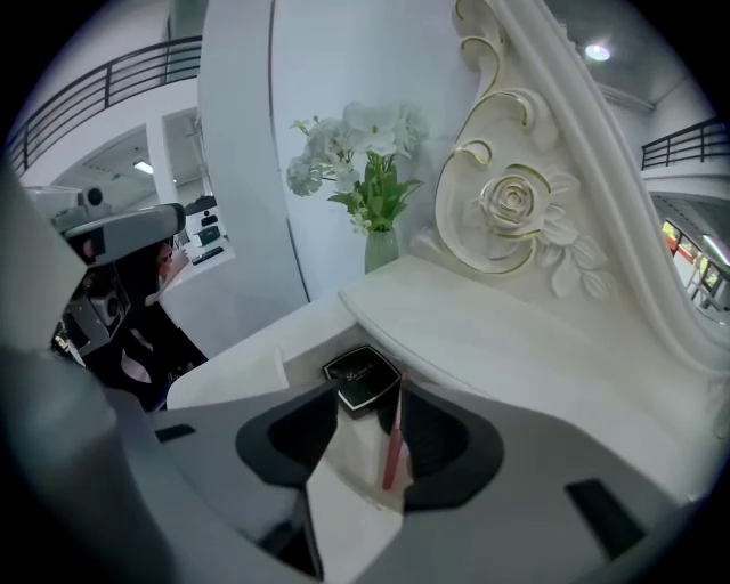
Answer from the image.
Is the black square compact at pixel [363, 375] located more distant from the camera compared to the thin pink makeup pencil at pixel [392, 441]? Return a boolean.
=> true
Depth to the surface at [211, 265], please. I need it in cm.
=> Close to 52.8 cm.
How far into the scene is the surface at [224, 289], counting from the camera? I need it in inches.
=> 22.6 in.
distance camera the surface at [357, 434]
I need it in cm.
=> The depth is 13.5 cm.
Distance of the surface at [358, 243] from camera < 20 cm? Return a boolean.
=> false
